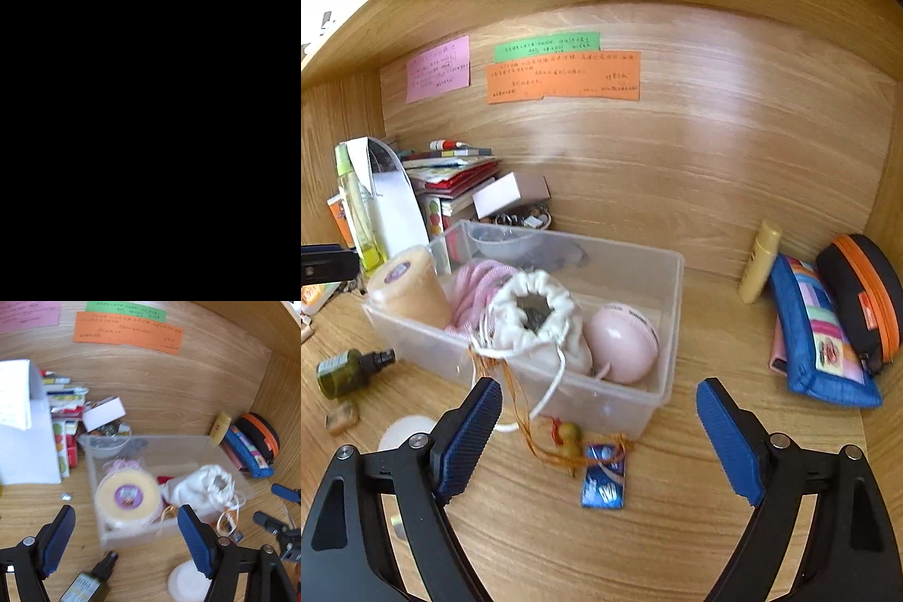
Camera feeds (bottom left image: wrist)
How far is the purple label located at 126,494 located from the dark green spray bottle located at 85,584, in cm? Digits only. 10.9
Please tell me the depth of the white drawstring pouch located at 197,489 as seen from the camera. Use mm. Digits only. 210
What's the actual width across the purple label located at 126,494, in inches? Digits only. 1.1
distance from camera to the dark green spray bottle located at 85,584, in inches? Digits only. 5.4
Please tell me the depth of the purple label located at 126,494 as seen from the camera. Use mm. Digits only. 169
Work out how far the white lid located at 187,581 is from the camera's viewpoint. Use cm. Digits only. 16.1
